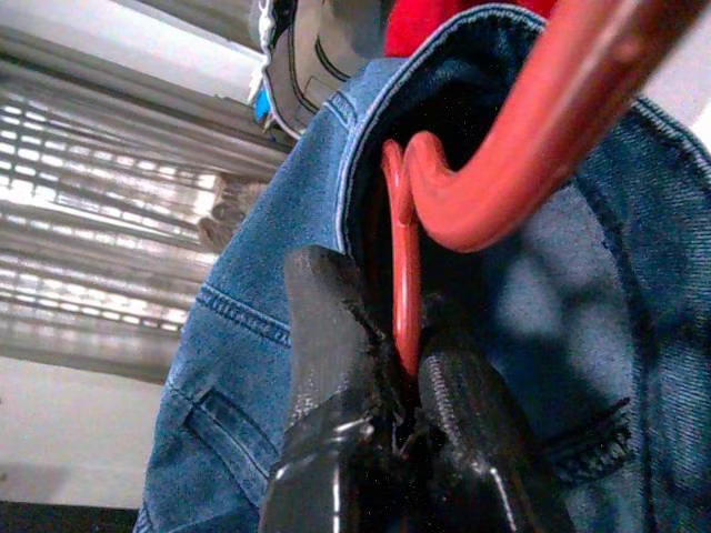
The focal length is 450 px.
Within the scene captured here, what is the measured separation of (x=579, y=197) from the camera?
0.14 meters

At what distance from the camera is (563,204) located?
13.6 cm

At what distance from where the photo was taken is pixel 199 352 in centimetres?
16.8

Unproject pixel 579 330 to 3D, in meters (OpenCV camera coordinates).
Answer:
(0.069, 0.021, 0.137)

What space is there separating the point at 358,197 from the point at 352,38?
1.217 ft

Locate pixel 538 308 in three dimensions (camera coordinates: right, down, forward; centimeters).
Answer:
(5.9, 1.5, 14.4)

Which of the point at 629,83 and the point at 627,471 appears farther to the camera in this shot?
the point at 627,471

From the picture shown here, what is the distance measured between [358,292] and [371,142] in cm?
4.3

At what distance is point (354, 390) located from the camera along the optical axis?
0.187 feet

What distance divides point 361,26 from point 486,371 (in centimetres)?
42.5

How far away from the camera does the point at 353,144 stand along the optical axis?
100 millimetres

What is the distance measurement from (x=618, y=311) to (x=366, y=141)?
91 mm

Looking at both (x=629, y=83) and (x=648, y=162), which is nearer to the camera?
(x=629, y=83)

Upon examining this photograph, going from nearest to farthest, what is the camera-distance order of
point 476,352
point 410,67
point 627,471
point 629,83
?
point 629,83 < point 476,352 < point 410,67 < point 627,471

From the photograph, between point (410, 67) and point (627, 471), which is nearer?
point (410, 67)

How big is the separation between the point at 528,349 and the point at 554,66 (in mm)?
114

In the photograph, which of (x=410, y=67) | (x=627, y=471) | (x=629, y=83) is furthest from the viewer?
(x=627, y=471)

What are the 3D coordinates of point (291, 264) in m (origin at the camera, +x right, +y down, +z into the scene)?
(-0.012, 0.001, 0.083)

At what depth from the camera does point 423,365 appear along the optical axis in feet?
0.22

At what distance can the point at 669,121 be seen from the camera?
9.5 cm

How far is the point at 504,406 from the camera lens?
0.06 meters

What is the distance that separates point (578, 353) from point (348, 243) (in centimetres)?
8.4

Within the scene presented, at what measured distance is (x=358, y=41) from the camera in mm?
421
